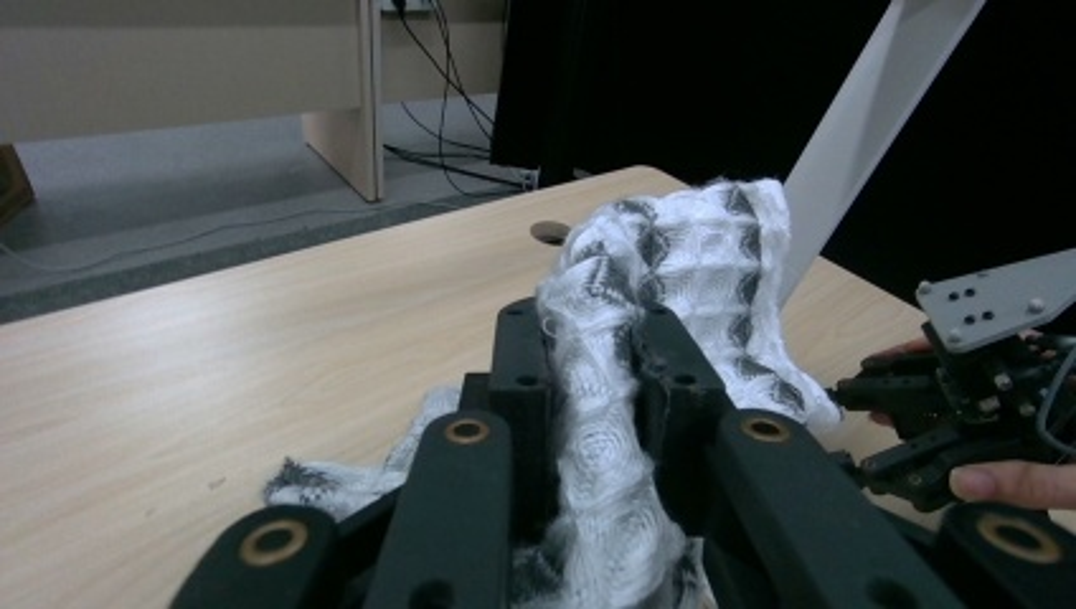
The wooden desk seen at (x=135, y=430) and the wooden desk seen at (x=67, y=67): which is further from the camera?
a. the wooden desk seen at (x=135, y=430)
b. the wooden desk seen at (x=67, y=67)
b
